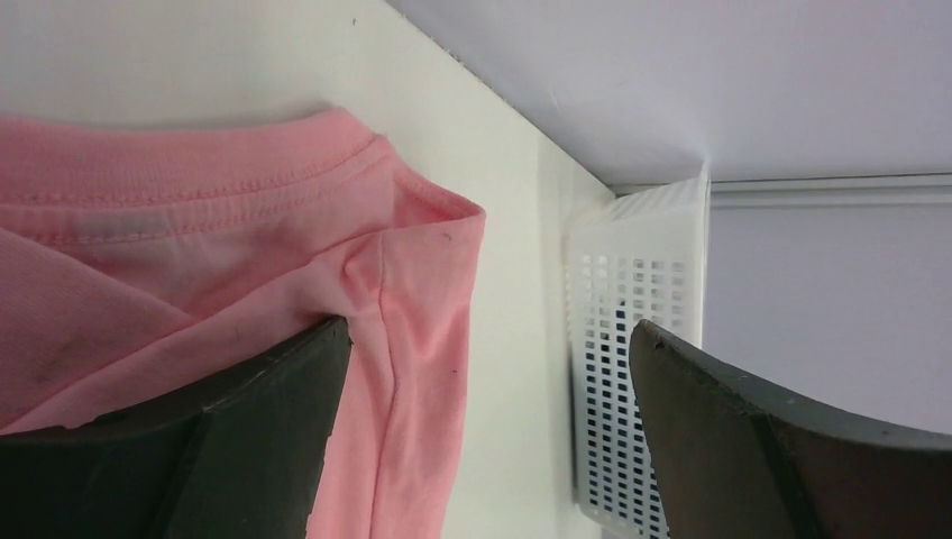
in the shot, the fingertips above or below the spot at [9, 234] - below
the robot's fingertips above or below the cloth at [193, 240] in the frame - below
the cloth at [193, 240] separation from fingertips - 0.081 m
